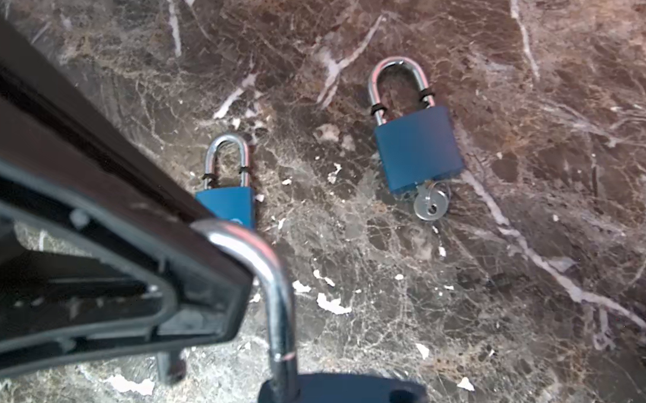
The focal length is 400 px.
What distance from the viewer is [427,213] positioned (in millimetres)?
230

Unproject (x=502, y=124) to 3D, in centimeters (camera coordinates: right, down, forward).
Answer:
(11.0, -4.3, 24.1)

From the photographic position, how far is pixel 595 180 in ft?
0.739

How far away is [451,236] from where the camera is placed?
0.233 metres

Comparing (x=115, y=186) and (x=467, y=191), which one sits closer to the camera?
(x=115, y=186)

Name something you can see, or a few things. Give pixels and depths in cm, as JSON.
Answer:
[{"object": "key", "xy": [430, 206], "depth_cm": 23.2}, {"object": "blue padlock", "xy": [416, 150], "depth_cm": 23.1}, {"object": "counter", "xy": [635, 32], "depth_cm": 23.8}]

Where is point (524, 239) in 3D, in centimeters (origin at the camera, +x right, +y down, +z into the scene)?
(11.7, 2.1, 22.6)

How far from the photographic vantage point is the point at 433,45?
0.259m

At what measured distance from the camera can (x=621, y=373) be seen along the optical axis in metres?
0.204

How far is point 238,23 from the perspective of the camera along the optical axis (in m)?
0.289

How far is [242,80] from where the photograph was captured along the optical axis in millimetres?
279

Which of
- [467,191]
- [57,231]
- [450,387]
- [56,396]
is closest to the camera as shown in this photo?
[57,231]

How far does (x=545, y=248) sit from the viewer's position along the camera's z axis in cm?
22.3

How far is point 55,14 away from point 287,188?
0.757 feet

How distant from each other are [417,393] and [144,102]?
0.889 feet

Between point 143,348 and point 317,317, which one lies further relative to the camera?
point 317,317

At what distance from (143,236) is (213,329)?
0.023 metres
